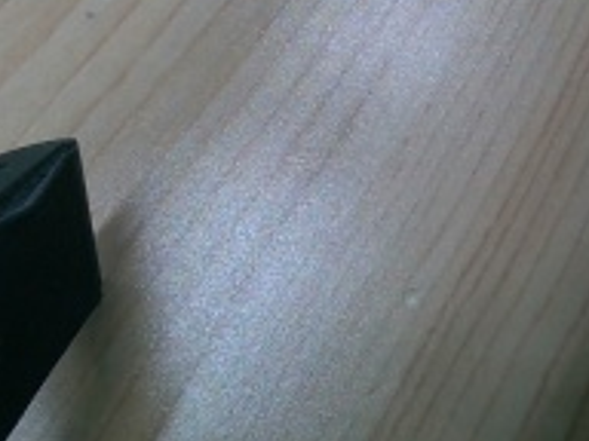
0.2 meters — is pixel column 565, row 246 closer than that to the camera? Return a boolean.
true
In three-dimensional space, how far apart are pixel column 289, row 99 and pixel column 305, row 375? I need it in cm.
4.3
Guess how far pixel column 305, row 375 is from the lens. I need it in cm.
9.4
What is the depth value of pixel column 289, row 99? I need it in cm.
10.8
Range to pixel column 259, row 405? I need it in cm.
9.3
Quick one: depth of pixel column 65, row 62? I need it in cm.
11.4
